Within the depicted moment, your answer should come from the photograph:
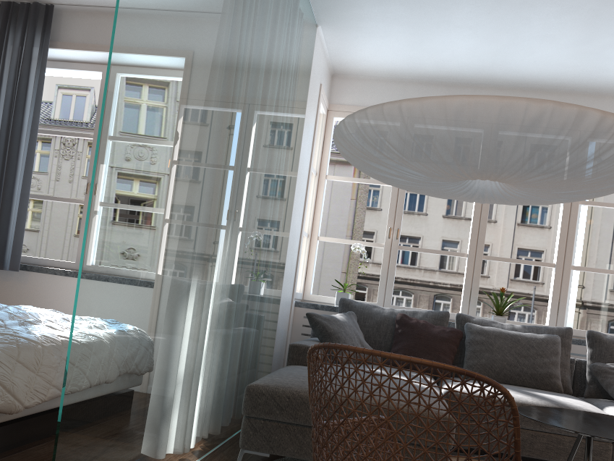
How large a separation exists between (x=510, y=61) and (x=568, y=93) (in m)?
0.76

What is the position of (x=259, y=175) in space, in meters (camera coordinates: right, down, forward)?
(-0.26, -0.30, 3.52)

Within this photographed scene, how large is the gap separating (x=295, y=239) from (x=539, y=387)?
2004 mm

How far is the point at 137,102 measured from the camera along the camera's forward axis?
6.43ft

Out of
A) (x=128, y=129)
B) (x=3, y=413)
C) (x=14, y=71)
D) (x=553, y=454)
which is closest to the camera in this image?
(x=128, y=129)

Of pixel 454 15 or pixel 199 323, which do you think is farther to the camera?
pixel 454 15

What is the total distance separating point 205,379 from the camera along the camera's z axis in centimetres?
292

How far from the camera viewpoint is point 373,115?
8.68ft

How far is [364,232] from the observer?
208 feet

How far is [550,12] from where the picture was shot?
13.5 ft

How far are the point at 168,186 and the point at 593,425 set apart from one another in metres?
1.93

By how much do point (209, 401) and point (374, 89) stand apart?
11.3 ft

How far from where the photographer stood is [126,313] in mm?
2016

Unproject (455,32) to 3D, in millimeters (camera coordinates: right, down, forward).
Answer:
(1023, -1355, 4557)

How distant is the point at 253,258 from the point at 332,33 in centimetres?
208

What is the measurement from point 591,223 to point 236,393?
53.9 m

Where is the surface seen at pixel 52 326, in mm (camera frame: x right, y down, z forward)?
(-1217, 455, 3006)

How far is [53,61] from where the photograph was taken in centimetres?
530

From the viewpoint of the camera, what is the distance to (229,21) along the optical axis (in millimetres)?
2750

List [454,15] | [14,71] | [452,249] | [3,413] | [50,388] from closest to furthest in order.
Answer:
[3,413] < [50,388] < [454,15] < [14,71] < [452,249]

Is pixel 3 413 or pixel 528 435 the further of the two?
pixel 528 435

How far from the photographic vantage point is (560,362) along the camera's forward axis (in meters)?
4.43

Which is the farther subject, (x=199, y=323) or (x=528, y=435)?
(x=528, y=435)
